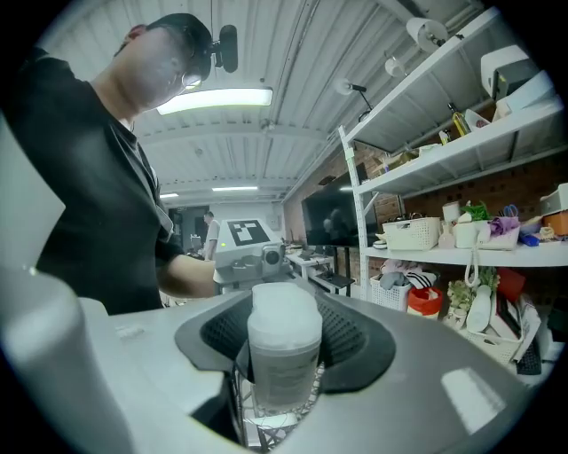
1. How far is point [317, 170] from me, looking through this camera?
about 2.56 metres
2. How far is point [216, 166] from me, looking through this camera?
about 2.73 metres
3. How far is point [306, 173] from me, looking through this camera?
about 2.79 metres
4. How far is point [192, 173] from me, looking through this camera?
about 2.82 metres
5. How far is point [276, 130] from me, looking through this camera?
about 1.76 metres
